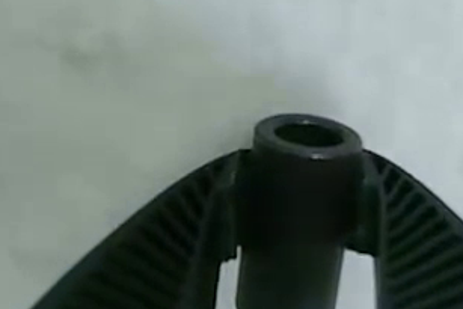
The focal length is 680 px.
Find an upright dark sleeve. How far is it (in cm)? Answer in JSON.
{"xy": [296, 243], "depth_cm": 11.4}
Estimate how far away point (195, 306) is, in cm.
9.4
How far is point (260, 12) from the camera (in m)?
0.12
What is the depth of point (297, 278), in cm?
11.6
